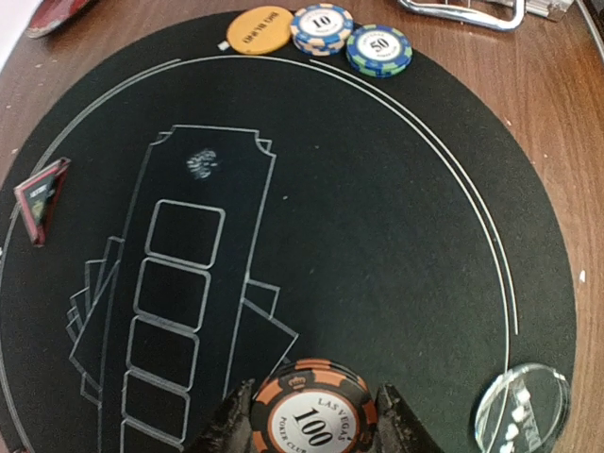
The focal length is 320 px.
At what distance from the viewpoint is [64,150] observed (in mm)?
196

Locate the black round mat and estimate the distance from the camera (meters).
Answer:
(396,217), 0.159 meters

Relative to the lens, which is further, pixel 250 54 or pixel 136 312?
pixel 250 54

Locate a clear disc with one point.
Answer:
(522, 408)

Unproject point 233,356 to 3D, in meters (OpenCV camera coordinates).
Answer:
(-0.040, 0.063, 0.155)

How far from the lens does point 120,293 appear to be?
0.169m

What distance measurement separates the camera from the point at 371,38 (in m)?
0.170

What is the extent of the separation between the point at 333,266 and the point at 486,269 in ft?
0.267

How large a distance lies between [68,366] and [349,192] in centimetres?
22.1

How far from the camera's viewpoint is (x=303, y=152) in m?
0.171

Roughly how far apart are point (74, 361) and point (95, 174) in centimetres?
13.2

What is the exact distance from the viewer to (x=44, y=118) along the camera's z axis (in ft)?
0.684

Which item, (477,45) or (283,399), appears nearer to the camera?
(283,399)

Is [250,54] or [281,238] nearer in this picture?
[281,238]

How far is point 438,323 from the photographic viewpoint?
14.7 cm

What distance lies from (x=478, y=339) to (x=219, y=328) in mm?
136

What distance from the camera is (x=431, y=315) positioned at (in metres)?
0.148

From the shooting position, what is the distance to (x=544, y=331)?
0.455ft

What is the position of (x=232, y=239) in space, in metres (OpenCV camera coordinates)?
(-0.042, 0.002, 0.167)
